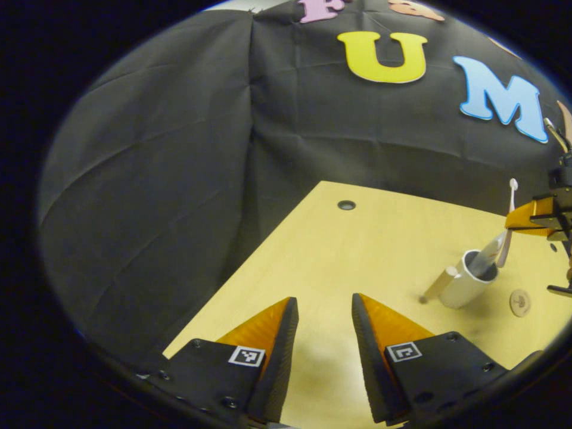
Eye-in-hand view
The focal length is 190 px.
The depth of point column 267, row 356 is 2.7 inches.
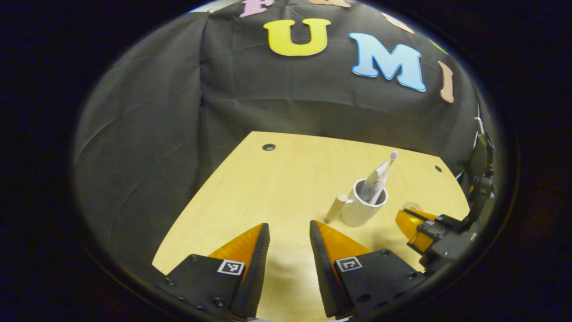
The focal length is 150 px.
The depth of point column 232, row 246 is 3.4 inches.
